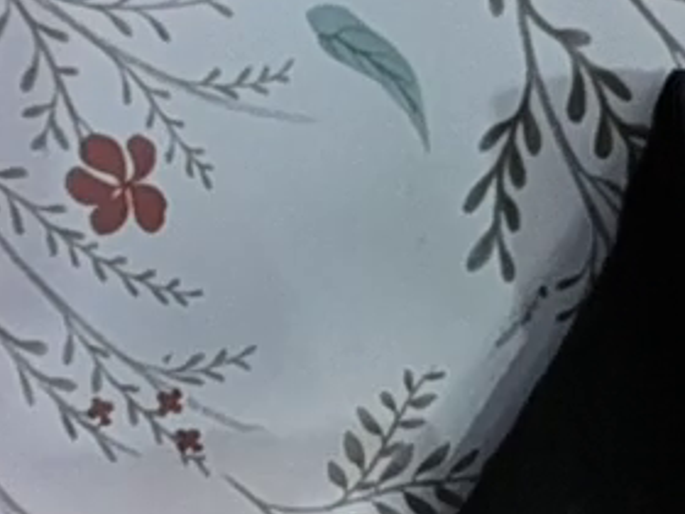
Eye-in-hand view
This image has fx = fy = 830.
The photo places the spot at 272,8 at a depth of 0.111 m.
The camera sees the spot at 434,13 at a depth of 0.116 m.
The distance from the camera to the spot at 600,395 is 0.129 m.
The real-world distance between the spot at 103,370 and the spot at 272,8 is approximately 0.056 m.
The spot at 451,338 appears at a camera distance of 0.125 m.
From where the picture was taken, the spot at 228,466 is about 0.121 m away.
